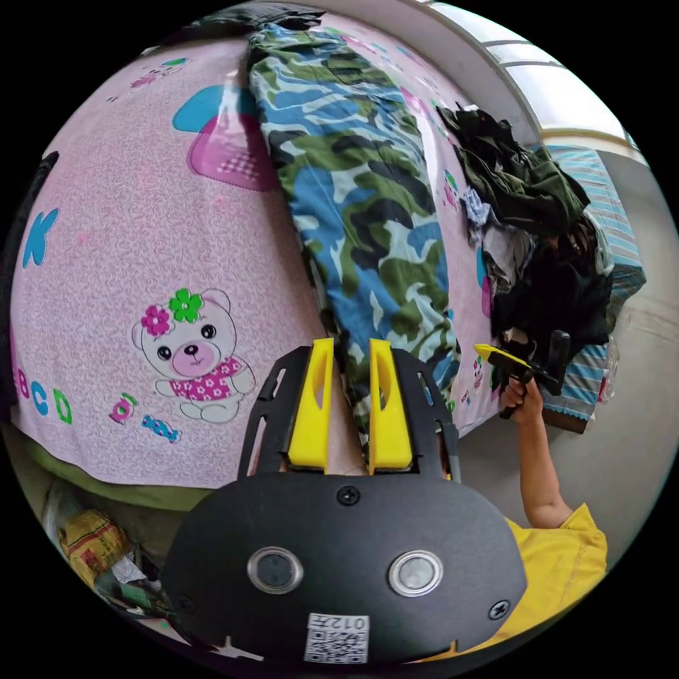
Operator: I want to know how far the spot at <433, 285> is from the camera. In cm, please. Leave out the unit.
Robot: 29.6
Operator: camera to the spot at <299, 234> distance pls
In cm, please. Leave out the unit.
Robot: 16.7
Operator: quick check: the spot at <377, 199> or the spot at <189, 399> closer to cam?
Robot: spot at <189, 399>
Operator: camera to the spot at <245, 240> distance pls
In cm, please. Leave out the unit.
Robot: 17.1
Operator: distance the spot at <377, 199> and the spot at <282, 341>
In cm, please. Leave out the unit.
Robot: 20.2
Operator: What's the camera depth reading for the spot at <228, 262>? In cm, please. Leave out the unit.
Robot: 16.7
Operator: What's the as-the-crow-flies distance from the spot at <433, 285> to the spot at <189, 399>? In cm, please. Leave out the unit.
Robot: 36.6
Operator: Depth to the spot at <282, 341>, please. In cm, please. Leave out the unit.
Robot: 20.8
